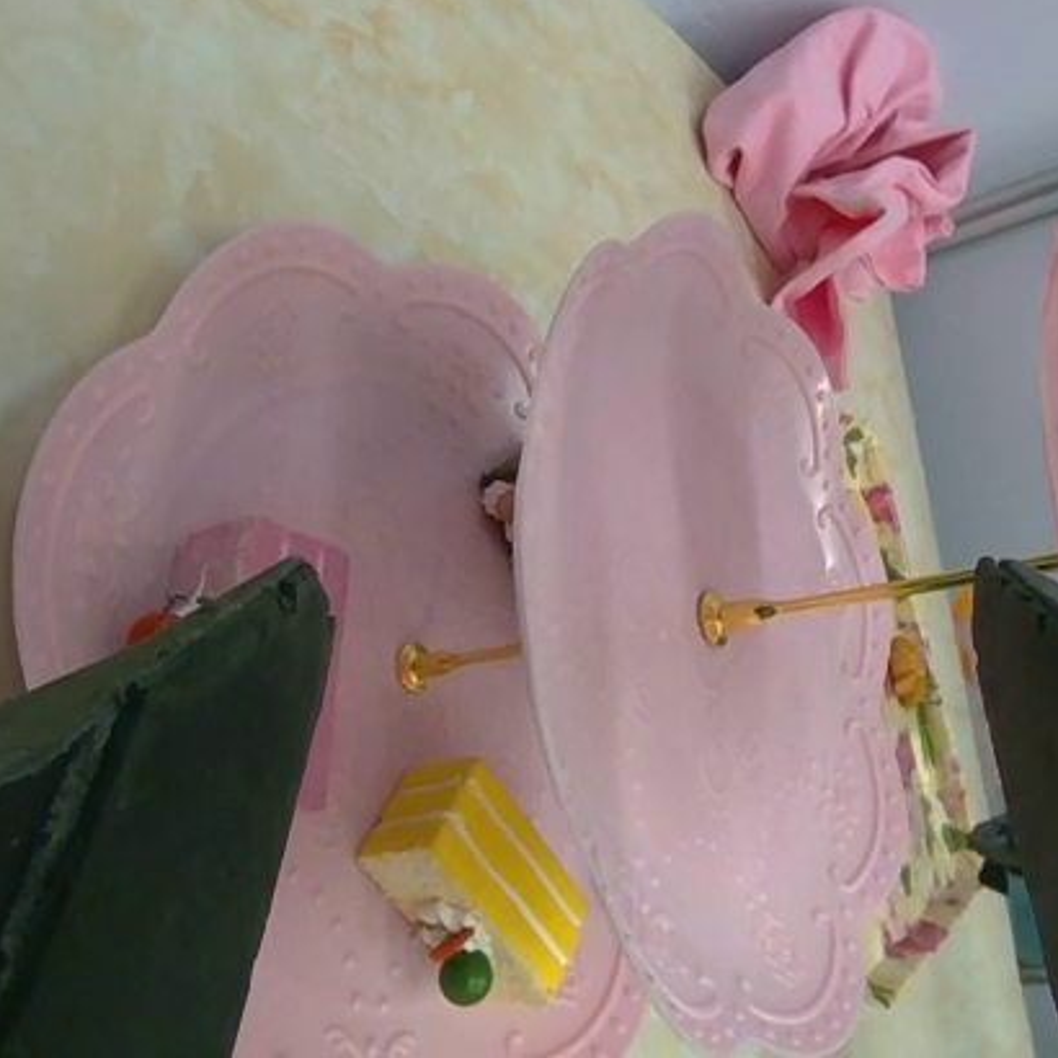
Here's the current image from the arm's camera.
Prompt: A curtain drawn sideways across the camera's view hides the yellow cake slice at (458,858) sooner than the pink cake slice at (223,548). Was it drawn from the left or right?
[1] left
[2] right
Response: 2

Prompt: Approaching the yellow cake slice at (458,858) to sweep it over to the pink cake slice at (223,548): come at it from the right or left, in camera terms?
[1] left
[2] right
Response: 2

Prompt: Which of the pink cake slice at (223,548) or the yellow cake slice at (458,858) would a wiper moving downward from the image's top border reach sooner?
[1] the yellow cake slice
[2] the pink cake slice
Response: 2

